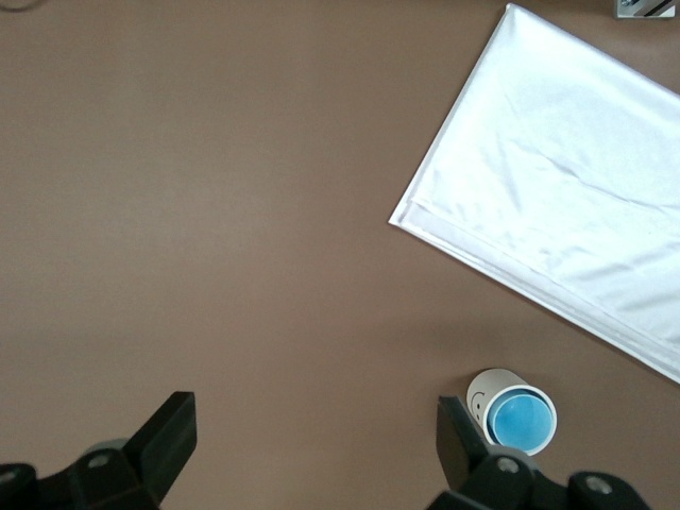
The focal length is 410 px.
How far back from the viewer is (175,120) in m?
0.587

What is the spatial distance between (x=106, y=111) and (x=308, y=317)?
414 mm

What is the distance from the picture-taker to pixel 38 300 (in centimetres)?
59.5

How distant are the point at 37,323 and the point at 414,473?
0.598 m

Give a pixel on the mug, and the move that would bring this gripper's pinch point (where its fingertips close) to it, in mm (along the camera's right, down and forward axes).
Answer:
[482, 391], offset (200, 117, 394)

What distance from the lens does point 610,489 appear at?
0.093 metres

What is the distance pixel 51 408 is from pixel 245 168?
45.6cm

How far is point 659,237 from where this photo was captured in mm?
594

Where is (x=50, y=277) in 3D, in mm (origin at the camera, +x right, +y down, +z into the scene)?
(-426, 27, 594)

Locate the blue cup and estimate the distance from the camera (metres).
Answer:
(522,421), 0.524 metres

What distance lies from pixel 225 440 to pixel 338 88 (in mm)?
539

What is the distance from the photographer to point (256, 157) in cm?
59.0

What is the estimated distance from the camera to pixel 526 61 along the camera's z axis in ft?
1.907

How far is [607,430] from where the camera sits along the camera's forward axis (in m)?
0.609

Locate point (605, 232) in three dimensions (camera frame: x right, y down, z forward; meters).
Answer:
(0.380, -0.040, 0.594)

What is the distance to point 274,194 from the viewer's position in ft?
1.943
